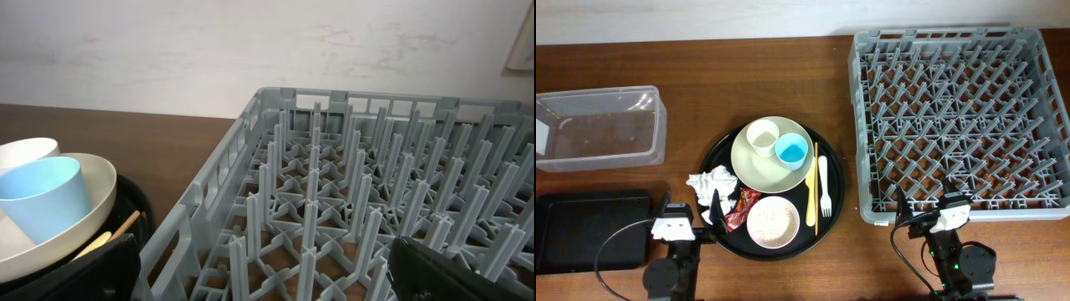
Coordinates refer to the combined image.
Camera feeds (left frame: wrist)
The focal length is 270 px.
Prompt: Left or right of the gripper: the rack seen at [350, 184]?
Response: right

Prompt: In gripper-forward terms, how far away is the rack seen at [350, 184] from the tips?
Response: 22.7 cm

